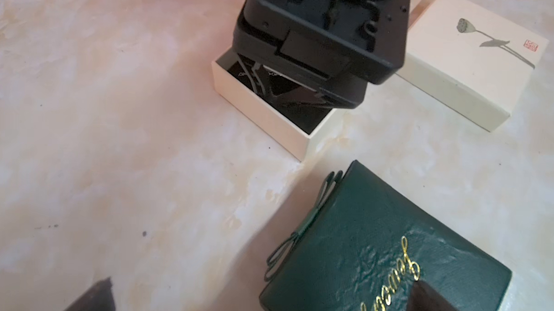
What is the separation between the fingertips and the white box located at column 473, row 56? 8.8 in.
